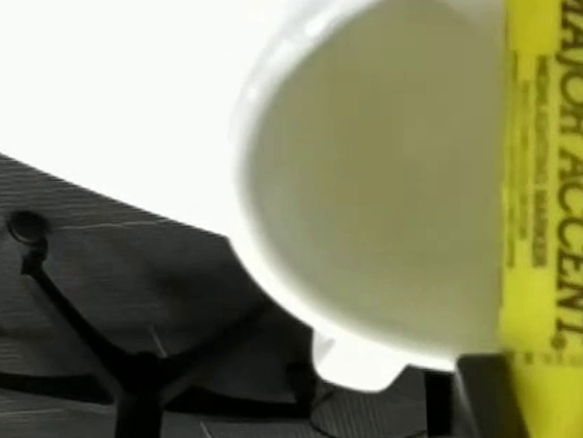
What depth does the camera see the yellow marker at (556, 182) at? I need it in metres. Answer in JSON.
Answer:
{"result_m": 0.159}
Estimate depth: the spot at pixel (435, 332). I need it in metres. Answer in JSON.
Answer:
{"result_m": 0.168}
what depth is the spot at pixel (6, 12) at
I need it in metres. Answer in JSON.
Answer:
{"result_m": 0.232}
